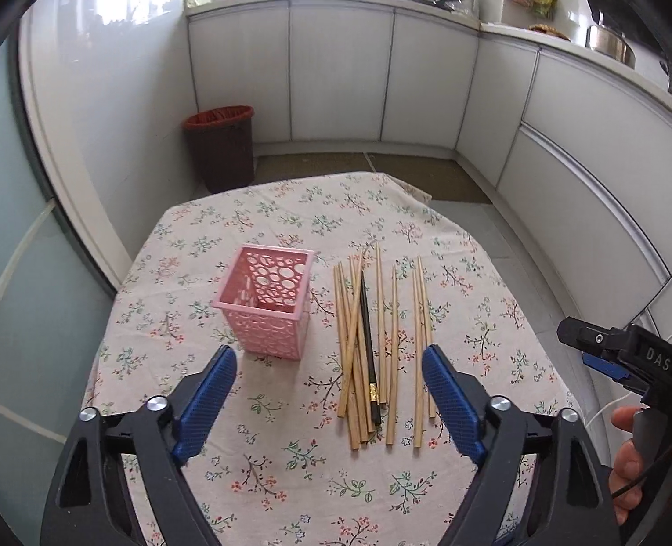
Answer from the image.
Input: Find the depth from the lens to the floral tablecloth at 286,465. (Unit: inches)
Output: Depth: 8.3 inches.
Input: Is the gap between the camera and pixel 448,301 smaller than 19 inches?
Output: Yes.
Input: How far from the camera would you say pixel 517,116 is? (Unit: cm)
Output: The camera is 69.9 centimetres from pixel 517,116.
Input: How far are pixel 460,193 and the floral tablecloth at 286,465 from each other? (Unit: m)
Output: It's about 1.144 metres.
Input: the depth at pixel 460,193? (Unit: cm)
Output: Approximately 104.4 centimetres.
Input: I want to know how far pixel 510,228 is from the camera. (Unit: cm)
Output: Depth: 92.0 centimetres.
